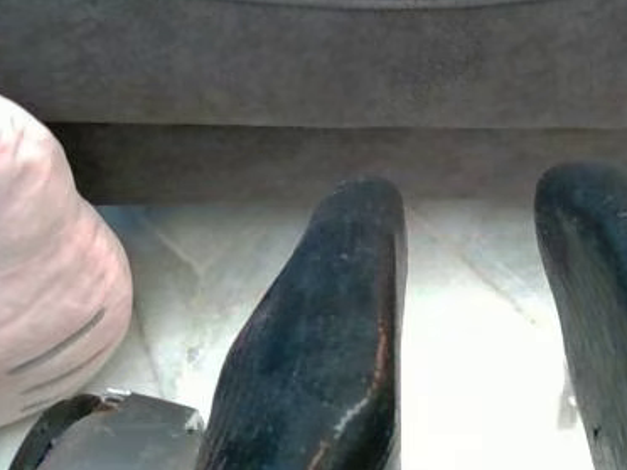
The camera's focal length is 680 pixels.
**Compute the depth of point (174, 5) in camera coordinates.**
36.4 cm.

**How much farther than point (624, 69) is point (169, 282) from the camera?**
25.2 cm.

**What is the Euclidean distance between point (376, 364) and point (174, 5)?**
34.3 cm.

**What's the camera depth reading for point (619, 14)?**
38.4 cm.

**Is point (376, 364) at a shallower depth than point (486, 115)?**
Yes.

